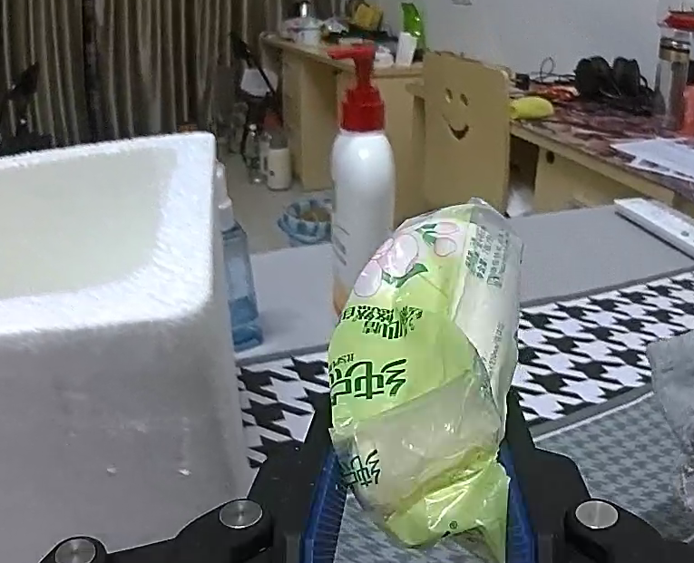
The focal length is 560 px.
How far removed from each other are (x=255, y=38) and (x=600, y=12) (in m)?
2.612

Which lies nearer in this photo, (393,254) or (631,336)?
(393,254)

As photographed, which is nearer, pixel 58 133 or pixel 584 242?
pixel 584 242

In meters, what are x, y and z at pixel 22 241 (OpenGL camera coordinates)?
(-0.174, 0.020, -0.262)

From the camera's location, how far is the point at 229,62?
3293 mm

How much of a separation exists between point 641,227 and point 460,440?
1.941 ft

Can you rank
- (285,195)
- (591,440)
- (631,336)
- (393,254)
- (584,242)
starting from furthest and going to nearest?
(285,195) > (584,242) > (631,336) > (591,440) > (393,254)

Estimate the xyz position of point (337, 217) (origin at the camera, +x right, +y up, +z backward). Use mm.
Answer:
(-6, 41, -358)

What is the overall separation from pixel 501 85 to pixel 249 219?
5.456ft

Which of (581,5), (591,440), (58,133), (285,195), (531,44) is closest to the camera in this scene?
(591,440)

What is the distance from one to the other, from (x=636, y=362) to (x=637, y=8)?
1382 millimetres

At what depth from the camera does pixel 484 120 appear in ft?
3.697

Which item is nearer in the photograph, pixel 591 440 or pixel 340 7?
pixel 591 440

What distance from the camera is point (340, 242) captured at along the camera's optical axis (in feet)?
1.193

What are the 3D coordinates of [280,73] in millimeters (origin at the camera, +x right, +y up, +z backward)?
(-395, 1164, -2998)

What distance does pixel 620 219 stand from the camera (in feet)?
1.969

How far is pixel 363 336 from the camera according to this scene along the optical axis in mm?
113

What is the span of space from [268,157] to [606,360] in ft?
8.571

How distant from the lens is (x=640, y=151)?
88.2 centimetres

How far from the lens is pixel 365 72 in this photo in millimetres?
326

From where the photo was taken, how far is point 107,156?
10.13 inches

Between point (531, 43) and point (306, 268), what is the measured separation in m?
1.668

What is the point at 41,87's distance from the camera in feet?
10.196
